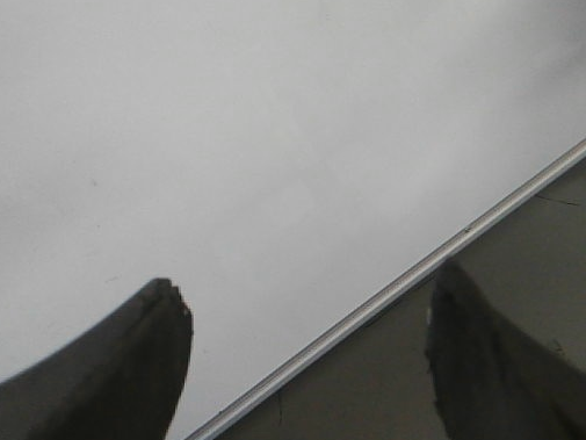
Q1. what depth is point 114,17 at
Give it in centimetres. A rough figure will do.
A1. 33 cm.

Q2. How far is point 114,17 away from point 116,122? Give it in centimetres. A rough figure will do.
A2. 6 cm.

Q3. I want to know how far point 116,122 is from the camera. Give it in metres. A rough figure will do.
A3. 0.35 m.

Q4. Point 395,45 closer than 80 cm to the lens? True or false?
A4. True.

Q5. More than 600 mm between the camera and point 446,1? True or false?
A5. False.

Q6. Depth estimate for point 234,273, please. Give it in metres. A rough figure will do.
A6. 0.43 m.

